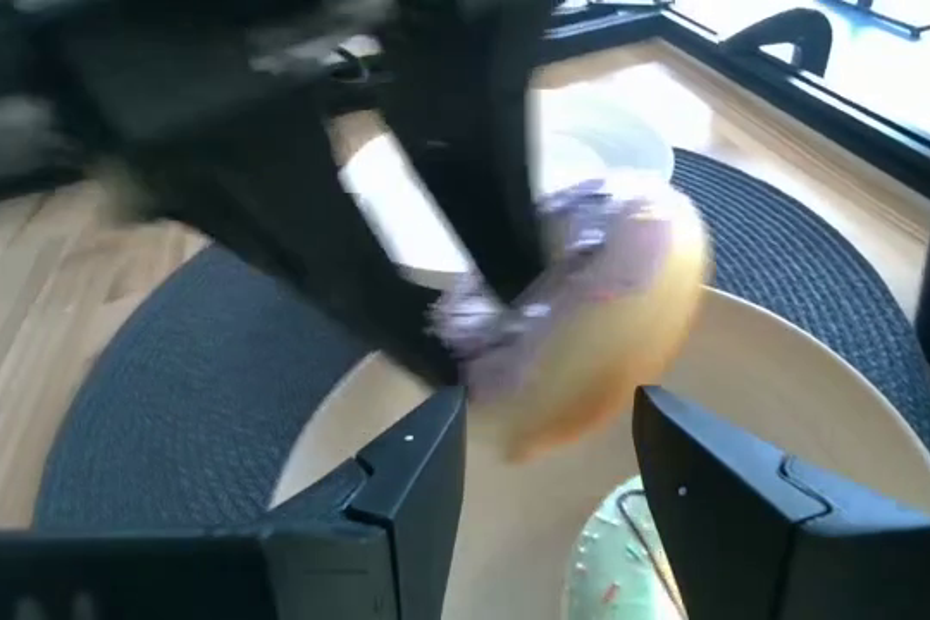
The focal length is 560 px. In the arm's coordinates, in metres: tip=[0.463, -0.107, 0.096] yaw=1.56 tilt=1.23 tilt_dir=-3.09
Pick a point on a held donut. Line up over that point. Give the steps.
Held donut: pixel (608, 336)
Spot straight below the gripper: (578, 561)
Error right in the image ≈ 0.013 m
Error up in the image ≈ 0.014 m
Image right, in the arm's axes = (cos(yaw), sin(yaw)) = (cos(1.56), sin(1.56)) = (0.011, 1.000)
Image up, in the arm's axes = (-sin(yaw), cos(yaw)) = (-1.000, 0.011)
Move = error right · image right + error up · image up = 0.013 · (0.011, 1.000) + 0.014 · (-1.000, 0.011) = (-0.014, 0.013) m
Goal = tip + move = (0.463, -0.107) + (-0.014, 0.013) = (0.449, -0.094) m
Distance to move = √((-0.014)² + 0.013²) = 0.019 m
Lined up before the move (within 0.02 m)? 0.019 < 0.02, so yes
